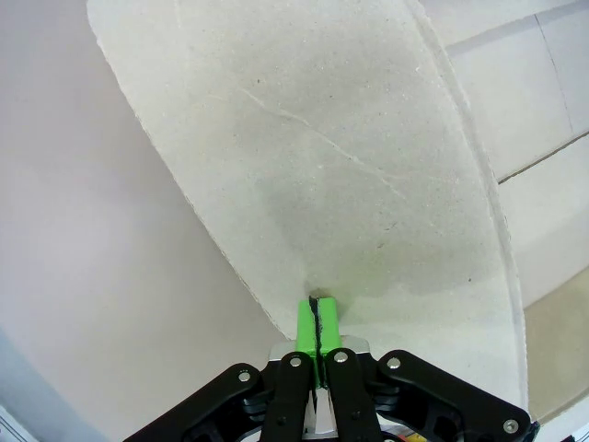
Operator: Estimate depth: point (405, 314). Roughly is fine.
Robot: 5 inches
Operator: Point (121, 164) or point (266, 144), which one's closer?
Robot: point (266, 144)
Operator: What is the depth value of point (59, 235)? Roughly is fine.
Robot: 9 inches
